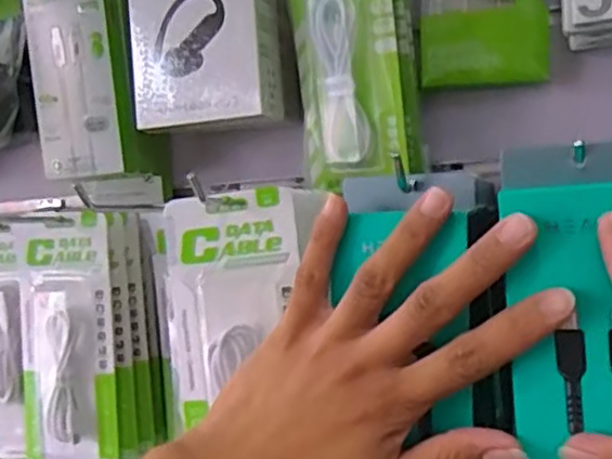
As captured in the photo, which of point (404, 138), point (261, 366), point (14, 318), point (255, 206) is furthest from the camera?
point (14, 318)

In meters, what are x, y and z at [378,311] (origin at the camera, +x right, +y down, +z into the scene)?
(0.034, 0.038, 0.326)

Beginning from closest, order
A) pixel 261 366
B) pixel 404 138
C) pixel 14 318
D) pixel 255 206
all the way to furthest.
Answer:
pixel 261 366 < pixel 255 206 < pixel 404 138 < pixel 14 318

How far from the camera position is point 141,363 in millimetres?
541

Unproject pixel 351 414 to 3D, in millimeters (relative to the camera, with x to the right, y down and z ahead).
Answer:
(20, 81, 312)

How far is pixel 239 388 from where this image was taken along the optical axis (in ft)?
1.11

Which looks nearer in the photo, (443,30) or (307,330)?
(307,330)

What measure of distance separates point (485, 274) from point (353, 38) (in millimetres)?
207

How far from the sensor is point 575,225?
30.0 cm

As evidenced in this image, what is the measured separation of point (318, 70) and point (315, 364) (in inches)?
8.61

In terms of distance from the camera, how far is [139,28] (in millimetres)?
483

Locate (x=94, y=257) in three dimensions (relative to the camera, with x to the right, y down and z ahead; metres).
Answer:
(-0.153, 0.020, 0.507)

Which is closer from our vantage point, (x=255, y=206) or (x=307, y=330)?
(x=307, y=330)

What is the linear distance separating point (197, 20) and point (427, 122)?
180 mm

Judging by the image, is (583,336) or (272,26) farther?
(272,26)

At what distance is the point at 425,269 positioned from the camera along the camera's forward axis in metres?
0.33

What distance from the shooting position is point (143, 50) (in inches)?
19.06

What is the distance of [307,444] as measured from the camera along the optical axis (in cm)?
30.7

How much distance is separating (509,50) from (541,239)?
21.3 cm

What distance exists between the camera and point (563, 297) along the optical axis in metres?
0.30

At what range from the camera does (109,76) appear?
1.633 ft

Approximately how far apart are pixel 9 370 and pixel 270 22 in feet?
1.11

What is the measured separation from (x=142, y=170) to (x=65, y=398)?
0.17 m
